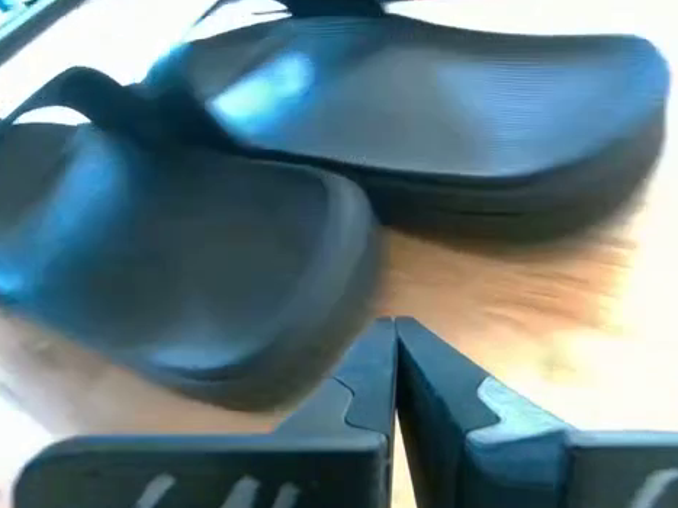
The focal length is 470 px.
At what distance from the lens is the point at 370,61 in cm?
19.7

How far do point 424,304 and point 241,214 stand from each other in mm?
71

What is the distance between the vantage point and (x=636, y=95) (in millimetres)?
138

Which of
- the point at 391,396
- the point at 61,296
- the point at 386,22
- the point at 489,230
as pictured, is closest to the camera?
the point at 391,396

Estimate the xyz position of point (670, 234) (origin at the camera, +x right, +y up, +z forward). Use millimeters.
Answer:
(92, 5, 128)

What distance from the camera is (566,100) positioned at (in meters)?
0.148

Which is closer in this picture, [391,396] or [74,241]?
[391,396]

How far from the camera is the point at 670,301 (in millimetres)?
116

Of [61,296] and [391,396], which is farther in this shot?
[61,296]

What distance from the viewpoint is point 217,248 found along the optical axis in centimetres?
16.3

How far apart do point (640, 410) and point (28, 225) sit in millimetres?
243

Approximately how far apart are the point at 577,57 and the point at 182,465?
0.175m

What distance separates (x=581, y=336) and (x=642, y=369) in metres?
0.015

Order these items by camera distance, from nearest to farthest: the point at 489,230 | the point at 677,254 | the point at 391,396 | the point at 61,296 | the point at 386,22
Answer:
the point at 391,396 < the point at 677,254 < the point at 489,230 < the point at 61,296 < the point at 386,22

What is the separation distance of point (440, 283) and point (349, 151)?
56 mm

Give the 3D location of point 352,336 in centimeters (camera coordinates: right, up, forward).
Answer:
(0.4, -2.5, 14.3)

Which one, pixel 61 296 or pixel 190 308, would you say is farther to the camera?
pixel 61 296

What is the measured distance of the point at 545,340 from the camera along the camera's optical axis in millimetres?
122

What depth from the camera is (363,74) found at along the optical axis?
193 mm

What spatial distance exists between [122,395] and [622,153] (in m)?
0.176

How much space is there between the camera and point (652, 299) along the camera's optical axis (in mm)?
118

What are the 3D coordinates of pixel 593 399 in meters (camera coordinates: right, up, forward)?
(0.060, -0.035, 0.109)

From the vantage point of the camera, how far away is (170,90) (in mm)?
194
